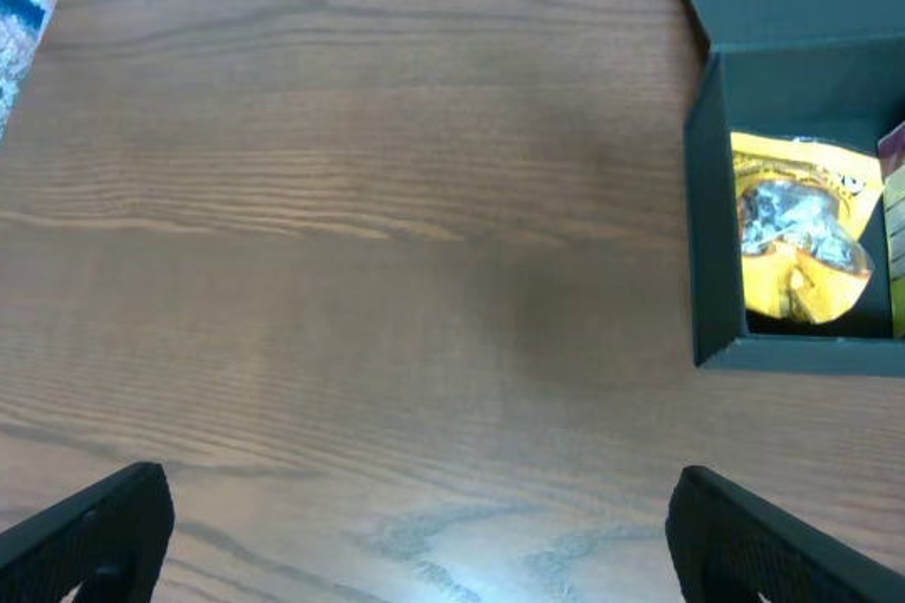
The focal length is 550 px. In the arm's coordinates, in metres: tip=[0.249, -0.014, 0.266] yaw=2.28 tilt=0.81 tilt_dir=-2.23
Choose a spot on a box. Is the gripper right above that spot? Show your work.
Box: pixel (825, 67)
Going straight down, the gripper lands at: (501, 491)
Error right in the picture ≈ 0.210 m
Error up in the picture ≈ 0.245 m
Picture right, in the arm's axes = (cos(yaw), sin(yaw)) = (cos(2.28), sin(2.28)) = (-0.651, 0.759)
Picture up, in the arm's axes = (-sin(yaw), cos(yaw)) = (-0.759, -0.651)
Move = error right · picture right + error up · picture up = 0.210 · (-0.651, 0.759) + 0.245 · (-0.759, -0.651) = (-0.323, 0.000) m
Target = tip + move = (0.249, -0.014) + (-0.323, 0.000) = (-0.074, -0.014) m
Length of the move = √((-0.323)² + 0.000²) = 0.323 m
Lined up (within 0.02 m)? 0.323 ≥ 0.02, so no
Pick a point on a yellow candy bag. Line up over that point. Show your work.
Yellow candy bag: pixel (806, 183)
Going straight down, the gripper lands at: (501, 491)
Error right in the picture ≈ 0.192 m
Error up in the picture ≈ 0.175 m
Picture right, in the arm's axes = (cos(yaw), sin(yaw)) = (cos(2.28), sin(2.28)) = (-0.651, 0.759)
Picture up, in the arm's axes = (-sin(yaw), cos(yaw)) = (-0.759, -0.651)
Move = error right · picture right + error up · picture up = 0.192 · (-0.651, 0.759) + 0.175 · (-0.759, -0.651) = (-0.258, 0.032) m
Target = tip + move = (0.249, -0.014) + (-0.258, 0.032) = (-0.009, 0.018) m
Length of the move = √((-0.258)² + 0.032²) = 0.260 m
Already lined up (within 0.02 m)? 0.260 ≥ 0.02, so no
